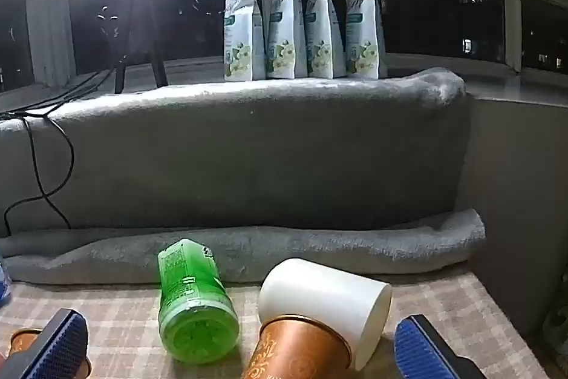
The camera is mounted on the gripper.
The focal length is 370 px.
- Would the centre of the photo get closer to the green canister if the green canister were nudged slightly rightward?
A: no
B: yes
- B
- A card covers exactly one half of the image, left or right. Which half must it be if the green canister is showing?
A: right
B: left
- A
